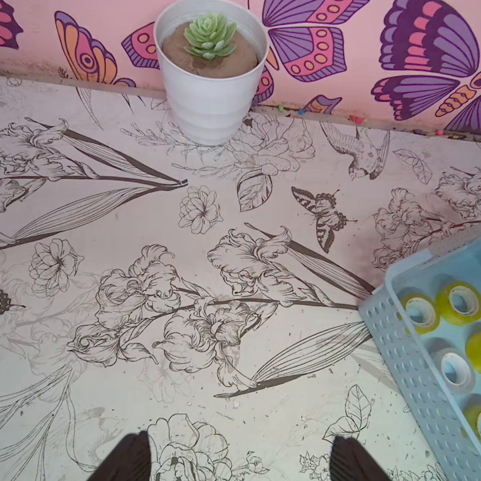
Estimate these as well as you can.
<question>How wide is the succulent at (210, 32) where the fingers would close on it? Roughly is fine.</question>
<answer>53mm.</answer>
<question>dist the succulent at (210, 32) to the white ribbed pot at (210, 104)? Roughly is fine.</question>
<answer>70mm.</answer>
